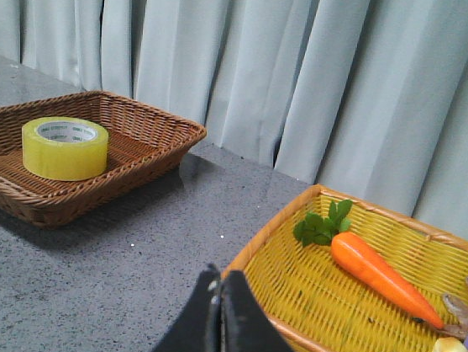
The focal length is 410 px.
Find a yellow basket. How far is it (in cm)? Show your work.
Location: (363, 344)
Edge pixels: (262, 228), (437, 334)
Span in the image = sqrt((437 - 262)^2 + (334 - 228)^2) = 205 px
Physical span ≈ 21.1 cm
Depth = focal length * physical span / span in the image = 410 * 21.1 / 205 = 42.2 cm
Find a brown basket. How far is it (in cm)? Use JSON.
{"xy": [149, 139], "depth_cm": 70.1}
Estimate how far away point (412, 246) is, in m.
0.505
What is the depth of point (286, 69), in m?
0.656
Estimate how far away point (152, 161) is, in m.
0.541
